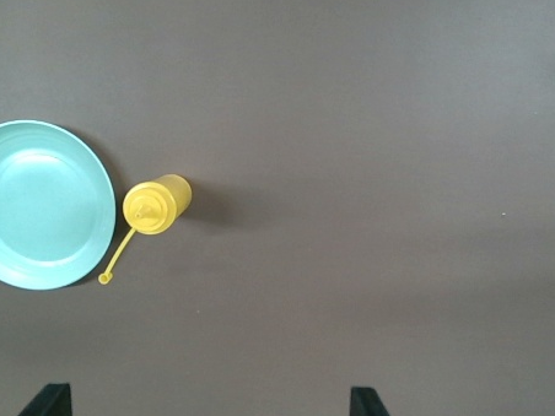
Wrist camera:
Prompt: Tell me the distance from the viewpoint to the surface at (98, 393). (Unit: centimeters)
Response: 59.4

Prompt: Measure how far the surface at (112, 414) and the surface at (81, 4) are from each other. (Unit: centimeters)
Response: 50.5

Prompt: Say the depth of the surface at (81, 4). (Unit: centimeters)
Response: 52.7

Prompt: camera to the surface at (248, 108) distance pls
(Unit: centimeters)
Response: 54.6

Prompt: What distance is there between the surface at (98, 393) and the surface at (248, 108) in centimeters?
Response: 40.9

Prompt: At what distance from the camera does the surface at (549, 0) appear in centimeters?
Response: 53.8

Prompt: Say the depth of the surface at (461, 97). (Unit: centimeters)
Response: 55.1

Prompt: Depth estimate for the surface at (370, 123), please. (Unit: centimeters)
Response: 55.2

